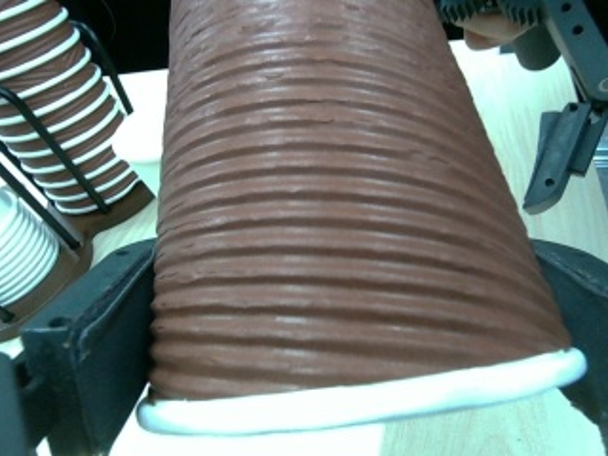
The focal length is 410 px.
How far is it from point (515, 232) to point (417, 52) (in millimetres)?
38

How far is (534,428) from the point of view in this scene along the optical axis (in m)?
0.173

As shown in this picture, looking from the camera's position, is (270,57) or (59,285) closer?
(270,57)

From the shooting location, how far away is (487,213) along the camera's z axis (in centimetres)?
6.7

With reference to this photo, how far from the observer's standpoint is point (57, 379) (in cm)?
6.2

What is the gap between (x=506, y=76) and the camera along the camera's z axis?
0.357 m

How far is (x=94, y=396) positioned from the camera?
64 mm

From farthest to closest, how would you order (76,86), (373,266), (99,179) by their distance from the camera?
(99,179) > (76,86) > (373,266)

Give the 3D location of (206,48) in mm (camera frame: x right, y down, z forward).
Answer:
(-19, -34, 79)

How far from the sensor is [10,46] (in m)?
0.252

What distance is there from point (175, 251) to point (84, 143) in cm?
27.7

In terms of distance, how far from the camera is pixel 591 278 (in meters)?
0.070

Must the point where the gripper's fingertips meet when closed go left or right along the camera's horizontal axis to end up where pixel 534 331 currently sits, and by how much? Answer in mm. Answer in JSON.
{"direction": "right", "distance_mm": 24}

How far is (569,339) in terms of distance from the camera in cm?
6.9

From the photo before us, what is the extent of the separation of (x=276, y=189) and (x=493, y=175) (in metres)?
0.040

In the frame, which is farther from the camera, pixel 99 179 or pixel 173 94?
pixel 99 179

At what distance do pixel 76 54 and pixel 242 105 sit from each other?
0.923ft

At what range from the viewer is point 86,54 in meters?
0.299

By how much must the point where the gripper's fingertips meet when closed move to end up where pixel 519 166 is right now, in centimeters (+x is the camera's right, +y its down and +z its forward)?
(13.7, -5.0, 16.7)

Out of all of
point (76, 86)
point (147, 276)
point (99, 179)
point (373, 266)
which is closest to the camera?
point (373, 266)

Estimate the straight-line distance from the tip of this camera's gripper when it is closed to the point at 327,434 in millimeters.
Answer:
118

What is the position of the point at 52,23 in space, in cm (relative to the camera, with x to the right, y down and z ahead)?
(-16.3, -13.2, 26.7)

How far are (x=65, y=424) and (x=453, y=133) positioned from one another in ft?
0.259

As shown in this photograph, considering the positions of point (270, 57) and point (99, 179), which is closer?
point (270, 57)

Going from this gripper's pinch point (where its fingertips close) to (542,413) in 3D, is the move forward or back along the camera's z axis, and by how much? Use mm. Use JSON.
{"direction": "forward", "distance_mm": 63}

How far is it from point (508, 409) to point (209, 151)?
0.589 feet

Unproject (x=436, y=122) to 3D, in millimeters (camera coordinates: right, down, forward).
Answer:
(23, -18, 71)
